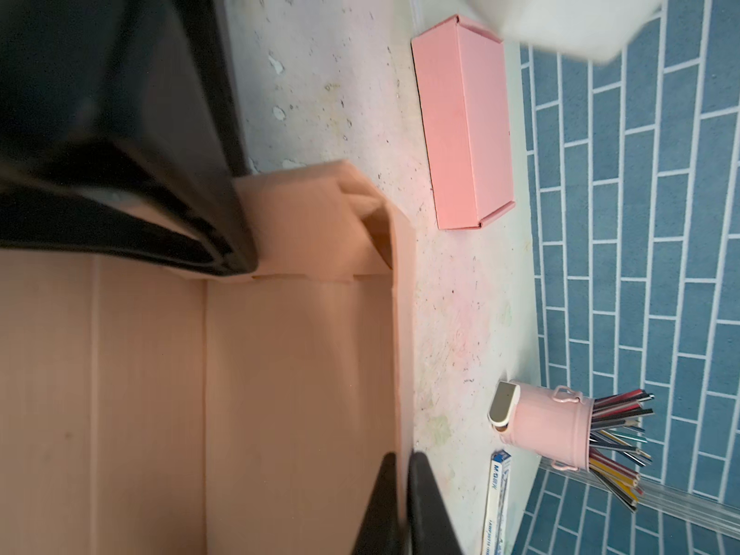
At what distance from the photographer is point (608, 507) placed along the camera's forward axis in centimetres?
58.5

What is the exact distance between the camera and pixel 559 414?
395 mm

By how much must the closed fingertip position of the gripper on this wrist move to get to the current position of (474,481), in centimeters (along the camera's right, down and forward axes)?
(12.7, 19.1, 29.0)

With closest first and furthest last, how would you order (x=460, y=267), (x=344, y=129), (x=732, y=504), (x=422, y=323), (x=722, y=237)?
(x=344, y=129) → (x=422, y=323) → (x=460, y=267) → (x=722, y=237) → (x=732, y=504)

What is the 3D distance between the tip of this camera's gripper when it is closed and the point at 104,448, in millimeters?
109

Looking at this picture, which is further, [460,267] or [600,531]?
[600,531]

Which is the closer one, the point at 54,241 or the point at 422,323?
the point at 54,241

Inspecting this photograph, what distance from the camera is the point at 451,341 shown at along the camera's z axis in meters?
0.33

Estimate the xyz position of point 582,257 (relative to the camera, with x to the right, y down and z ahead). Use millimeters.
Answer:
(384, -33, 531)

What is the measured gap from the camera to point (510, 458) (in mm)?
438

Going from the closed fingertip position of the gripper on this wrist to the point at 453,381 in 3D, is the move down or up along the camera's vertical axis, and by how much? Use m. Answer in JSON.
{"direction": "down", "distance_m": 0.054}

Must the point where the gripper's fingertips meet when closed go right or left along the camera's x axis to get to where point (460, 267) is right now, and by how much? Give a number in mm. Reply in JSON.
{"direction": "right", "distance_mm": 95}

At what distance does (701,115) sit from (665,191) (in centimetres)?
9.5

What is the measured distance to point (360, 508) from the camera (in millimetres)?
123

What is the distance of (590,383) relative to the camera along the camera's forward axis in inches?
23.31

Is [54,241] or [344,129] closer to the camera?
[54,241]

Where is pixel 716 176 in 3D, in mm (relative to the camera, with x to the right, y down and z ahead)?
(478, -131, 391)

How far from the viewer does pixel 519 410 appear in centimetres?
42.8

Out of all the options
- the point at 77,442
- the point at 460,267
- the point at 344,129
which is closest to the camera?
the point at 77,442

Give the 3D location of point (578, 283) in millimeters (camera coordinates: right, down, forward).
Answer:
(390, 11, 549)

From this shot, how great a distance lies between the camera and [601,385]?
0.58m

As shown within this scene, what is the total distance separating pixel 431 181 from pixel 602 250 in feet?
1.34

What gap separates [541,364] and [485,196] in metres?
0.52

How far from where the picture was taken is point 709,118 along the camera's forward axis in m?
0.38

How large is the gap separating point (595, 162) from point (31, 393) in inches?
24.88

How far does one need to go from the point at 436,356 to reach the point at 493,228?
7.88 inches

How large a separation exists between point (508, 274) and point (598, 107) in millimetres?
278
